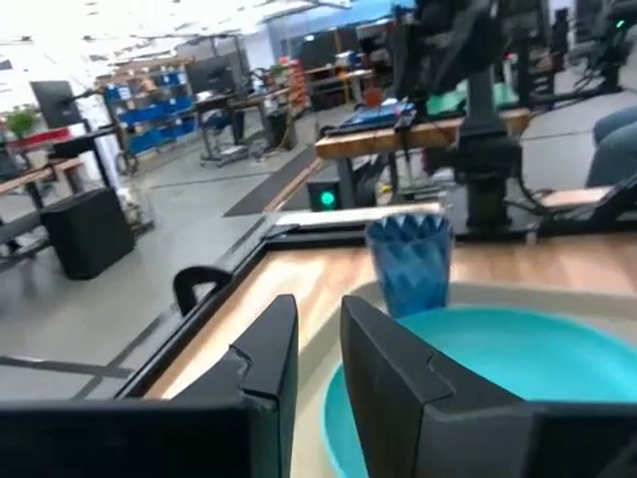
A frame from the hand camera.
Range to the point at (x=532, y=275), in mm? roughly 530 mm
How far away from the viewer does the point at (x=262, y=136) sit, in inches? roughly 201.6 in
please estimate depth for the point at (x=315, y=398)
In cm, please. roughly 39.7 cm
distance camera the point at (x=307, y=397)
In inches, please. roughly 15.8 in
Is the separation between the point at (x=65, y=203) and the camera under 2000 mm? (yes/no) no
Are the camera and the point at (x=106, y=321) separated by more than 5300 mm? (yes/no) no
